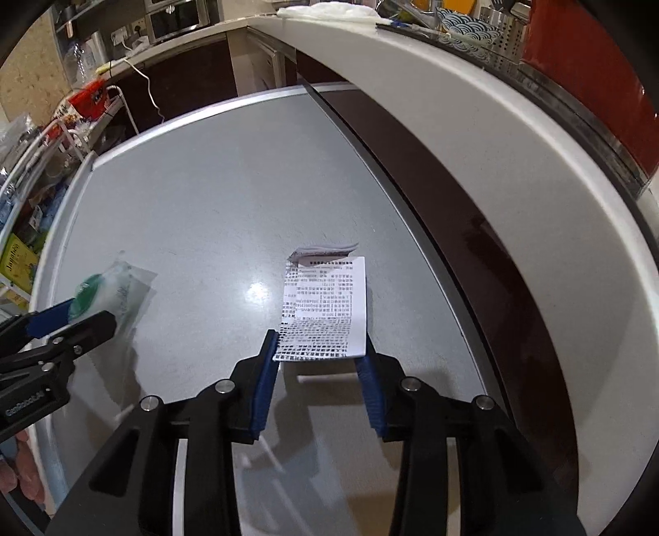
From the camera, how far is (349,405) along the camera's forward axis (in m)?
0.121

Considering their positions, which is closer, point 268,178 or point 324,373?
point 324,373

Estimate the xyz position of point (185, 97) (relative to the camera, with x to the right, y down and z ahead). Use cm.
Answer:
(-61.4, -83.8, 83.9)

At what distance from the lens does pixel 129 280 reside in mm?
138

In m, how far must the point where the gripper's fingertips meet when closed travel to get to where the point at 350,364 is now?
0.020

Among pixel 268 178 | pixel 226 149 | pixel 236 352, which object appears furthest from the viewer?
pixel 226 149

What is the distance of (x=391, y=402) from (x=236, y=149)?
0.253 meters

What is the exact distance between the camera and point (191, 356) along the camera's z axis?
133 millimetres

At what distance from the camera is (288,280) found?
0.130 metres

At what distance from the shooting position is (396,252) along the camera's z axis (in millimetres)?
163

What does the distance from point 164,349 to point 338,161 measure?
0.661 feet

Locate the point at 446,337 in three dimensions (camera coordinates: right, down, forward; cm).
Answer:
(7.7, 3.5, 13.5)

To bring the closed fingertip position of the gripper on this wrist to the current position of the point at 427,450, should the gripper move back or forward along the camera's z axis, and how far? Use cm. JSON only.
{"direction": "back", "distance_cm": 8.1}

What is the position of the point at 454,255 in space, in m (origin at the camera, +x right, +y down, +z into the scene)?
(0.085, -0.014, 0.141)

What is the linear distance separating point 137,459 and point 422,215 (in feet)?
0.630

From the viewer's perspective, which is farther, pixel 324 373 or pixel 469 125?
pixel 324 373

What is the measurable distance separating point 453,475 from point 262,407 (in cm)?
12.1

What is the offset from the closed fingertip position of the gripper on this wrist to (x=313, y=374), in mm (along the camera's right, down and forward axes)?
(-3, 15, 0)

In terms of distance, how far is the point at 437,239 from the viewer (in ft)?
0.503

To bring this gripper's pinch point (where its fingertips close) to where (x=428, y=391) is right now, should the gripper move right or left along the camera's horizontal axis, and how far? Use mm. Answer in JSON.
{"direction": "right", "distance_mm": 35}

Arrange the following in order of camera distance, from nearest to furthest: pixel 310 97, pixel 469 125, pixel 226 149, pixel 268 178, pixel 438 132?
pixel 469 125, pixel 438 132, pixel 268 178, pixel 226 149, pixel 310 97

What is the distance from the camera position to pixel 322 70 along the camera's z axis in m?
0.209

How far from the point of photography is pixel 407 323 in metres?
0.141

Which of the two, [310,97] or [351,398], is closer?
[351,398]

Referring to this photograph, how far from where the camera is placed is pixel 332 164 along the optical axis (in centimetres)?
20.7

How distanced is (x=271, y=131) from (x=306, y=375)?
0.787ft

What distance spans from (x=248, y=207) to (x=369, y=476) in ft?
0.644
